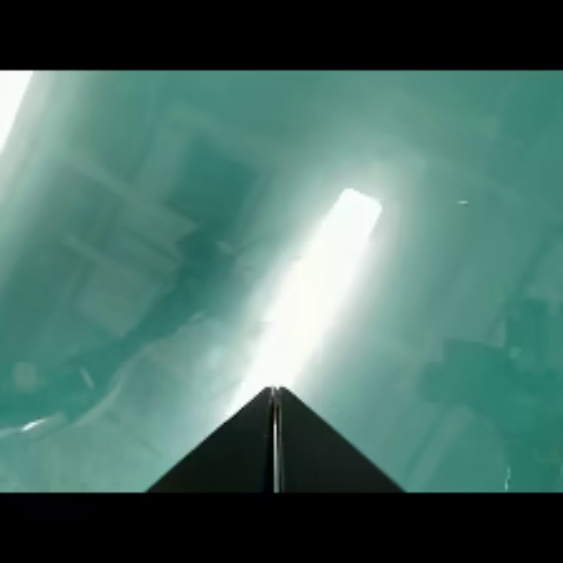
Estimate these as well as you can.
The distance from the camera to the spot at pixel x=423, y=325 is 32.5 centimeters.
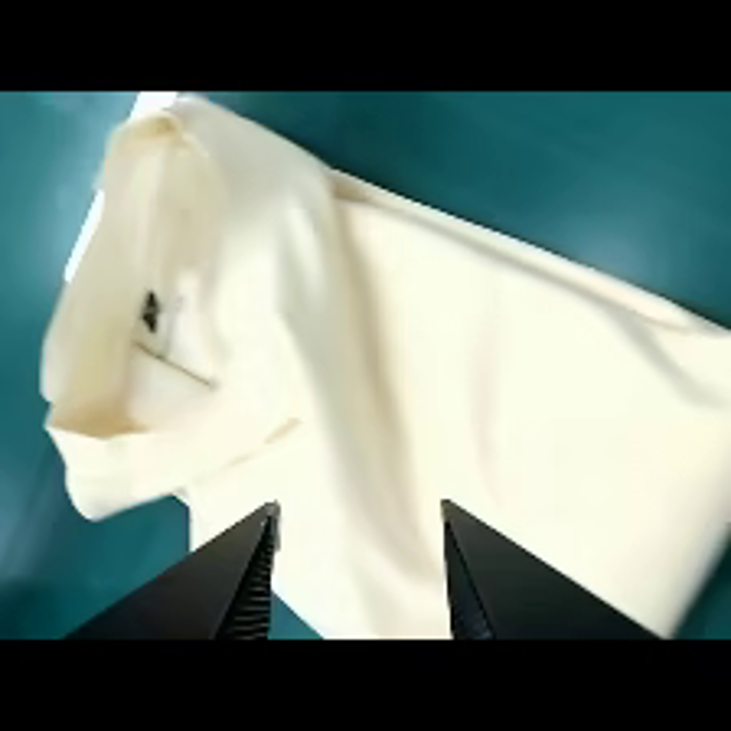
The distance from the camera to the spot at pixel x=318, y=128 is 33.3 centimeters.
